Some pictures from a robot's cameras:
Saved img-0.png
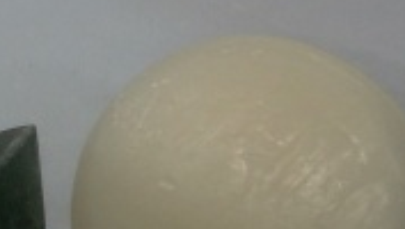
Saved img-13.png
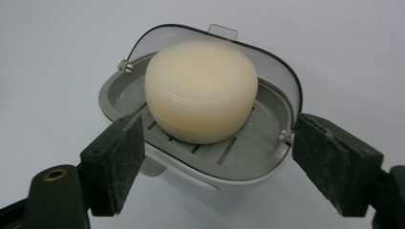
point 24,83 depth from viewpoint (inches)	9.8
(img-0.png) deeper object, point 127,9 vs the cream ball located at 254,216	point 127,9
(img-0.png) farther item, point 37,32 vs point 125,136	point 37,32
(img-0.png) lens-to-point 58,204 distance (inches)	4.7
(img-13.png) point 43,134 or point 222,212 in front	point 222,212
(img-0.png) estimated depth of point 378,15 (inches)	5.0
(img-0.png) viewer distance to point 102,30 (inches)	5.3
